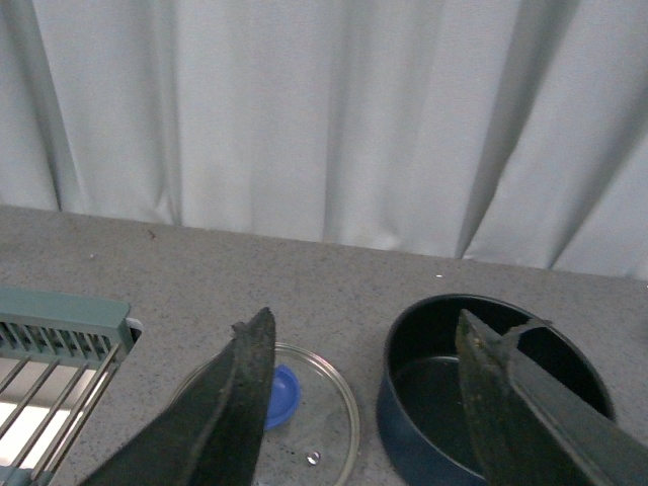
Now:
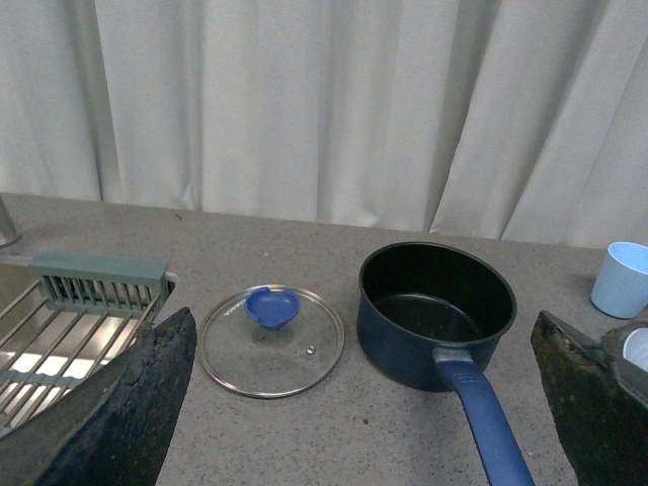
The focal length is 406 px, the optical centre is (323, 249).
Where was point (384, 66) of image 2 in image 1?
[419, 47]
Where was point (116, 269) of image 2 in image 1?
[62, 313]
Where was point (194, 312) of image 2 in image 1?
[158, 382]
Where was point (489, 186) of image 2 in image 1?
[545, 207]
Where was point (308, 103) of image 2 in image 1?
[315, 96]
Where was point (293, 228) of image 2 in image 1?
[293, 252]
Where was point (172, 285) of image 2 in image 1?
[136, 332]
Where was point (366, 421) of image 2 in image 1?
out of view
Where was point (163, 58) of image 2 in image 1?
[122, 31]
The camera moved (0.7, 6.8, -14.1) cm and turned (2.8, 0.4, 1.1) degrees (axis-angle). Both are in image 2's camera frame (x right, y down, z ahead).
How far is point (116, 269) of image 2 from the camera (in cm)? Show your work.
Match in image 1: (62, 313)
Lens distortion: small
With the camera's turn undone = (62, 313) rotated by (-2.8, -0.4, -1.1) degrees = (57, 339)
Parallax in y = 339 - 269 = 70 px
Pixels from centre = 339 - 249 = 90 px
Depth = (focal length * move down - pixels from centre * move ahead) / parallax = (406 * 6.8 - 90 * (-14.1)) / 70 = (2760.8 - (-1269)) / 70 = 4029.8 / 70 = 57.6 cm
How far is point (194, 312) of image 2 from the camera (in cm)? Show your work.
Match in image 1: (158, 382)
Lens distortion: small
With the camera's turn undone = (158, 382) rotated by (-2.8, -0.4, -1.1) degrees = (155, 408)
Parallax in y = 408 - 312 = 96 px
Pixels from centre = 408 - 249 = 159 px
Depth = (focal length * move down - pixels from centre * move ahead) / parallax = (406 * 6.8 - 159 * (-14.1)) / 96 = (2760.8 - (-2241.9)) / 96 = 5002.7 / 96 = 52.1 cm
